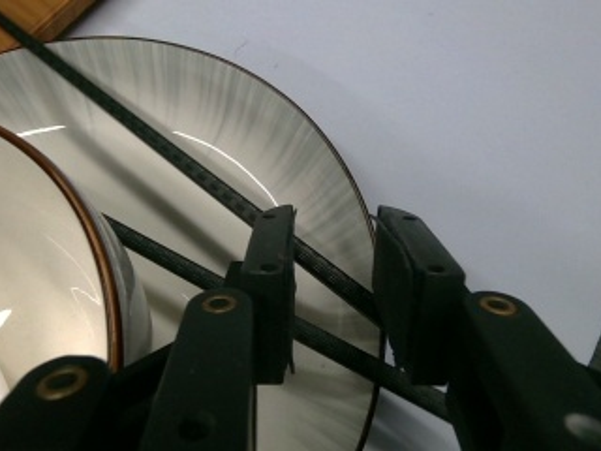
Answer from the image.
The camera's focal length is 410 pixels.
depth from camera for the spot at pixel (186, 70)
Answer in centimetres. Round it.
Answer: 14
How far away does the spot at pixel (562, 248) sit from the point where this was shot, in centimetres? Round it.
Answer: 15
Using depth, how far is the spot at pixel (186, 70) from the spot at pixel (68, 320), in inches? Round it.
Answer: 4
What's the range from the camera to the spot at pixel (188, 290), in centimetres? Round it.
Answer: 14
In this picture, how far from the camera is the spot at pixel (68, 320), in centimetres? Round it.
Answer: 12
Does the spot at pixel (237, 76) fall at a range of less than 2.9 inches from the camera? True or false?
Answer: False
